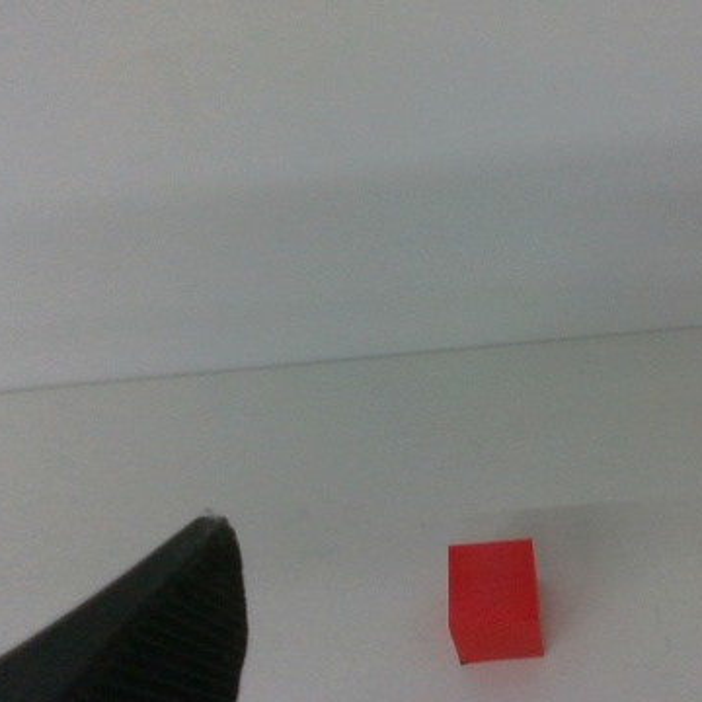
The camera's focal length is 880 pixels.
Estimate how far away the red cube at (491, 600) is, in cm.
49.3
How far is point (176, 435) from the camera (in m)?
0.65
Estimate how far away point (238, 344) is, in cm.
66.9
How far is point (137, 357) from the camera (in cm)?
67.8
